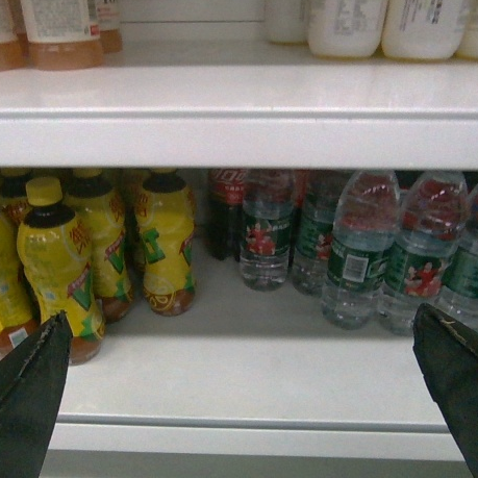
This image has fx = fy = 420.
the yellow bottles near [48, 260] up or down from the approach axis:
Down
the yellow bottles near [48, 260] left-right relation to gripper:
Left
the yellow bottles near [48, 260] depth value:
14.7 in
